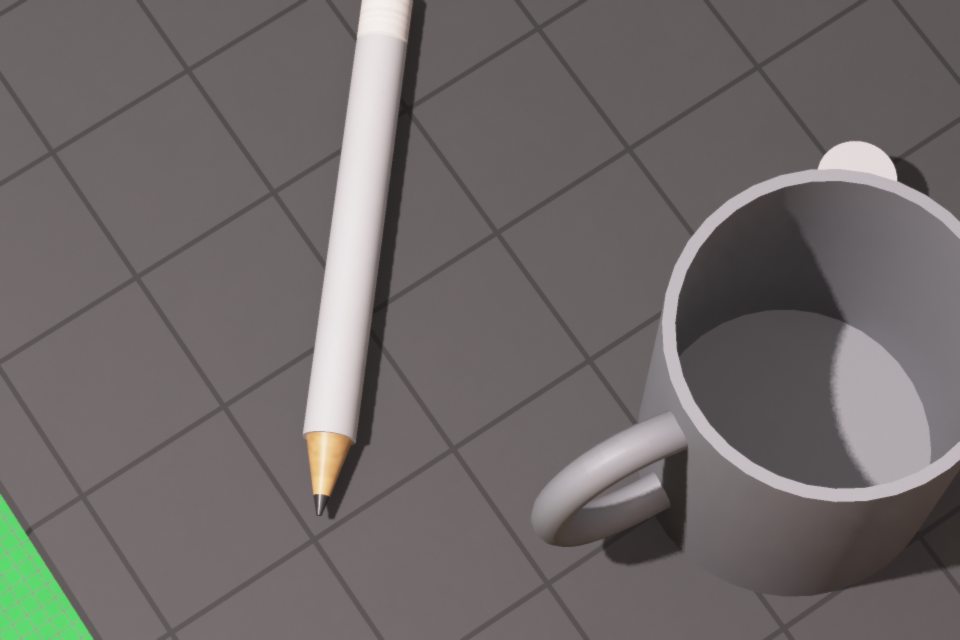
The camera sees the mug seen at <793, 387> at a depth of 68.8 cm.
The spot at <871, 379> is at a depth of 68.9 cm.
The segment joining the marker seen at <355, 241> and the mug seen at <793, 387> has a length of 12.2 cm.
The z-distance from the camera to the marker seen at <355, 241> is 69.0 cm.
